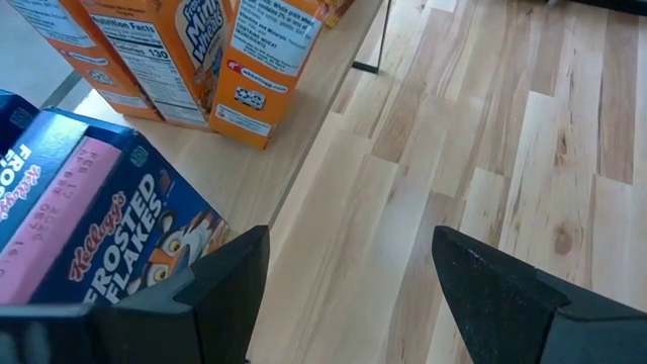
**How far away does the blue boxes seen at (82,233) sit from the point where this was shot?
(1) 6.1 centimeters
(2) 10.6 centimeters**
(2) 10.6 centimeters

**Could you tell me the side and height adjustment to line the gripper up with the blue boxes seen at (82,233)?
(1) 9.0 centimeters left, then 0.4 centimeters up
(2) 9.0 centimeters right, then 0.4 centimeters up**
(1) 9.0 centimeters left, then 0.4 centimeters up

